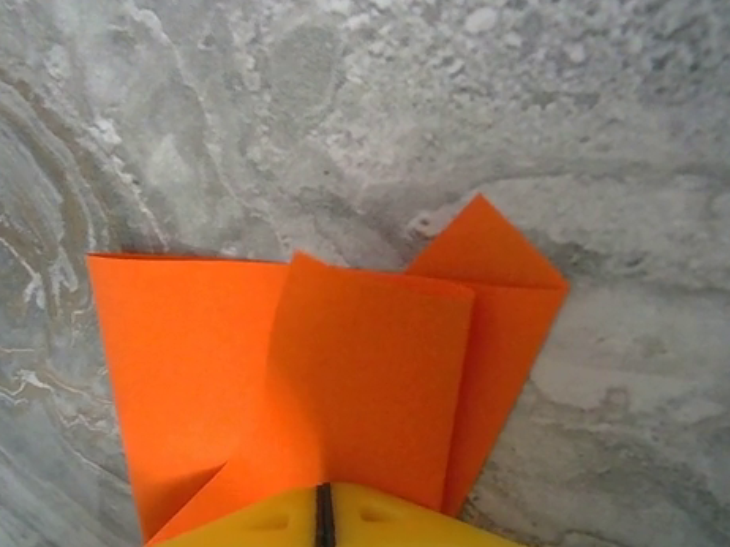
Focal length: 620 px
From the camera, how far is point (563, 79) (cm)?
around 6.5 cm
How far is point (564, 375) from point (525, 187) (cm)?
around 2.2 cm
Measure how far point (294, 78) and point (522, 400) are from each other. I need it in cm.
around 5.0 cm
Report the depth value at point (605, 108). I need it in cm.
around 6.3 cm
Please report the distance between the lens and point (43, 16). I need it in cm.
around 10.0 cm
I want to know how far point (525, 187) is from the camera. I need it in cm.
around 6.9 cm
What's the distance to point (294, 78) from the camera position (cm)?
around 8.0 cm
What depth does the camera see point (522, 400) at (cm)?
around 7.6 cm
